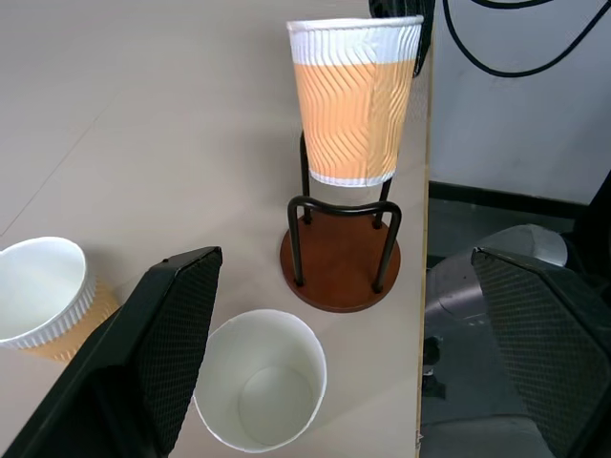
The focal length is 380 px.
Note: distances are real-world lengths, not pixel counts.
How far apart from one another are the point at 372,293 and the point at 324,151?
5.51 inches

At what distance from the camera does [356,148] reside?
0.220 metres

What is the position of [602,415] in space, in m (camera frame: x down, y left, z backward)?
(0.030, -0.048, -0.060)

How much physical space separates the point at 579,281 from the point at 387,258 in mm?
196

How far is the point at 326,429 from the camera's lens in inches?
10.53

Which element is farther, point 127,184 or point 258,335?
point 127,184

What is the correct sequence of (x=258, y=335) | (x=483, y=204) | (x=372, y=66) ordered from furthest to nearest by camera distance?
1. (x=483, y=204)
2. (x=258, y=335)
3. (x=372, y=66)

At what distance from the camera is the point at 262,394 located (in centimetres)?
27.7

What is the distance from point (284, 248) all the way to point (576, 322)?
0.940 feet

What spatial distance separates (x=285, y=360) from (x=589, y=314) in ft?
0.760

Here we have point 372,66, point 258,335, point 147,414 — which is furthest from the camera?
point 258,335

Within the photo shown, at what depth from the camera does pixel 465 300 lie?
1.389 ft

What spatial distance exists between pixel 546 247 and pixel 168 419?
0.483m

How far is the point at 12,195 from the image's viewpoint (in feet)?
1.307

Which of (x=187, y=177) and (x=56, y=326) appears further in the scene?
(x=187, y=177)

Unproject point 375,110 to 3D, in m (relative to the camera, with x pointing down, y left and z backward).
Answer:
(-0.066, -0.038, -0.206)

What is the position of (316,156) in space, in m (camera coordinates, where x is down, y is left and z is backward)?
(-0.047, -0.007, -0.236)

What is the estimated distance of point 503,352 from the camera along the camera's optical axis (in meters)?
0.089

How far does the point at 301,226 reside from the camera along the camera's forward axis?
0.354m

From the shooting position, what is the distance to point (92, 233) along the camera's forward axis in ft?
1.202

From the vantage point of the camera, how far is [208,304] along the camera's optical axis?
0.305 feet

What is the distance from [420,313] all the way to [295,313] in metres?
0.104
